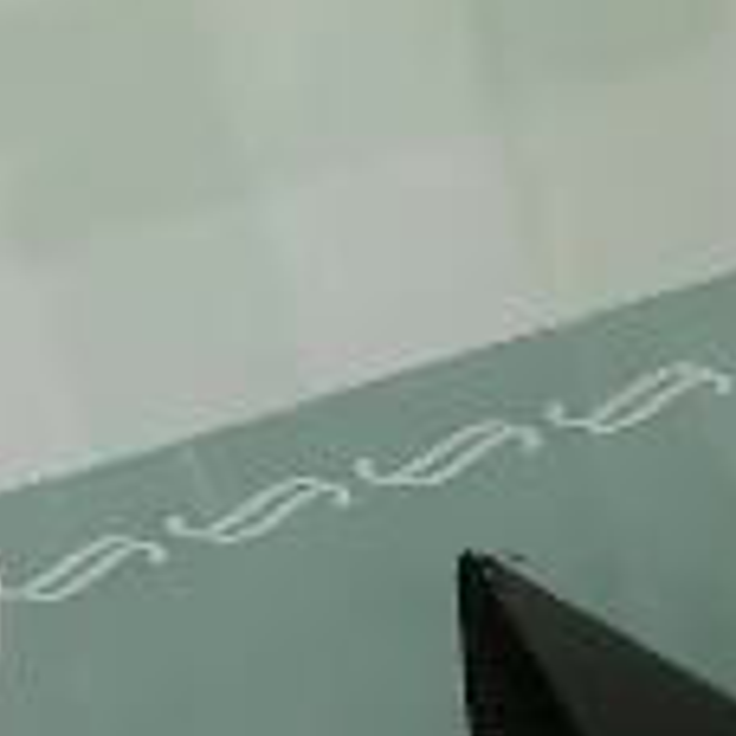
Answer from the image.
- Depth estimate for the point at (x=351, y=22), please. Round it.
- 24cm
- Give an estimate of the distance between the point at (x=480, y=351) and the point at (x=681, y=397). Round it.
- 4cm
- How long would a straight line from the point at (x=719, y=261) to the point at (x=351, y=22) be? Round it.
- 8cm
